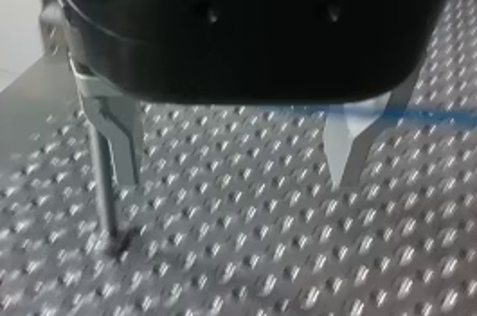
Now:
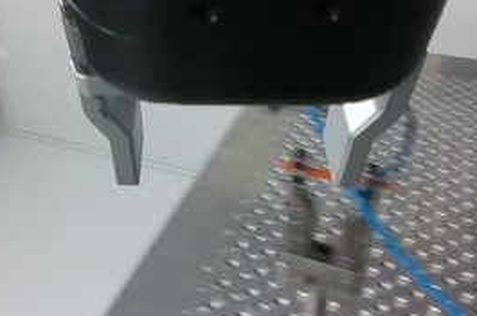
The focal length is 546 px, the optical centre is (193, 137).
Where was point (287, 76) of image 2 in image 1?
on the gripper
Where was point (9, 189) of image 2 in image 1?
out of view
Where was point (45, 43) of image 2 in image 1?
out of view
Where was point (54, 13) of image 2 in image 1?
out of view
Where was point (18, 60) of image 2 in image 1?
out of view
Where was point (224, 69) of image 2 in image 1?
on the gripper
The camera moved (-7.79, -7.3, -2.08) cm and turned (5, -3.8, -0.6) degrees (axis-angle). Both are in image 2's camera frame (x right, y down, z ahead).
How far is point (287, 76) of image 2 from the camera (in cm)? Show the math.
Match in image 1: it moves with the camera, so can't triangulate
Depth by eye ≈ 8.8 cm
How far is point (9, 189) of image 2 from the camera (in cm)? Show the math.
Match in image 1: out of view, so can't triangulate
Depth by eye ≈ 159.2 cm
